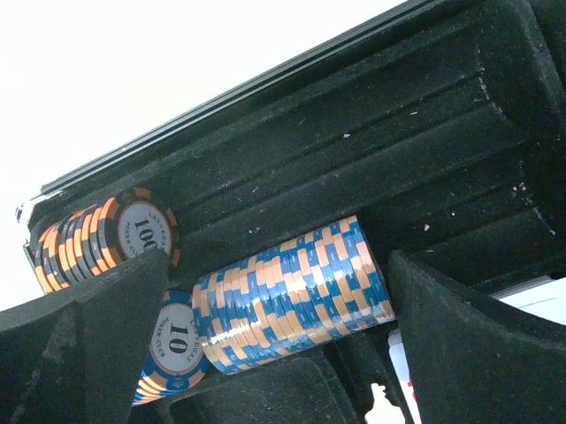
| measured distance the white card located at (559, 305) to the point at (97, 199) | 7.0 inches |
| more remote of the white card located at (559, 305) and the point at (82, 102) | the point at (82, 102) |
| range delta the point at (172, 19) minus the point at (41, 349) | 3.7 inches |
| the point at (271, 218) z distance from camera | 6.4 inches |
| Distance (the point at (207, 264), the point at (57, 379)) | 3.5 inches |
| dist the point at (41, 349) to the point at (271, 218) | 3.9 inches |
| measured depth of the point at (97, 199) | 6.1 inches |
